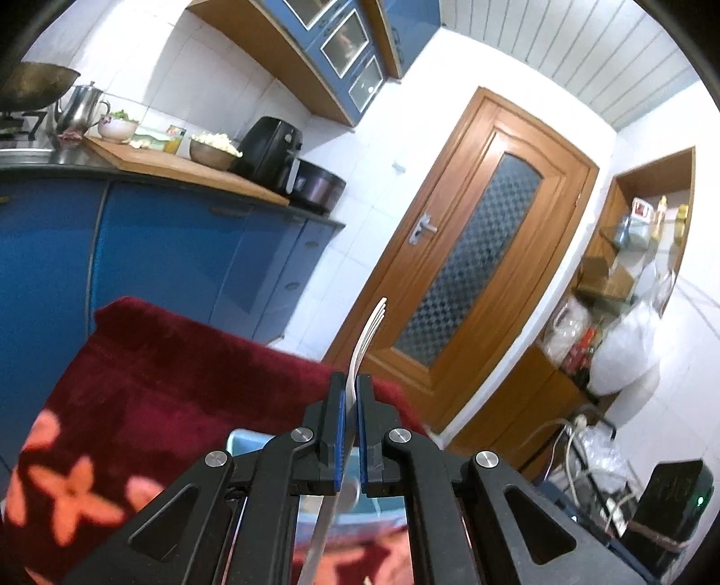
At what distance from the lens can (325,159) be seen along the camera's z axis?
1417mm

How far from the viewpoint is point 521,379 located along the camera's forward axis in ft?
3.72

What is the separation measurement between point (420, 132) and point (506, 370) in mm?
1369

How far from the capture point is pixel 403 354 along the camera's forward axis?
154.0 centimetres

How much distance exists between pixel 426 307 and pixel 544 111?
56.23 inches

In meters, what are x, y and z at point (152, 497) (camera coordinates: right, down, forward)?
(-0.188, 0.176, 0.161)

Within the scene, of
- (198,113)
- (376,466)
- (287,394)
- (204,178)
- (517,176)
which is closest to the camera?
(376,466)

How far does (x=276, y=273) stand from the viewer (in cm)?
114.1

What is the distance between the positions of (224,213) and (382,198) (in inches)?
37.99

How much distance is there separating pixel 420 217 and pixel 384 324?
1.995 feet

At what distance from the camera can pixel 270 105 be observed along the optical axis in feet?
3.45

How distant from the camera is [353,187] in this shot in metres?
1.42

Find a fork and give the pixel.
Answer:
(367, 333)

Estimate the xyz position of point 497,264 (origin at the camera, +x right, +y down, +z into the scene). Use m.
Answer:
(0.756, -0.231, 1.313)

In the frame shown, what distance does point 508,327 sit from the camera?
4.406ft

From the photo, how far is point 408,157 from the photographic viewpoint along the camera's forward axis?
1311 mm

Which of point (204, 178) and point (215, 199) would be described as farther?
point (215, 199)

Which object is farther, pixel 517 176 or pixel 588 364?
pixel 517 176
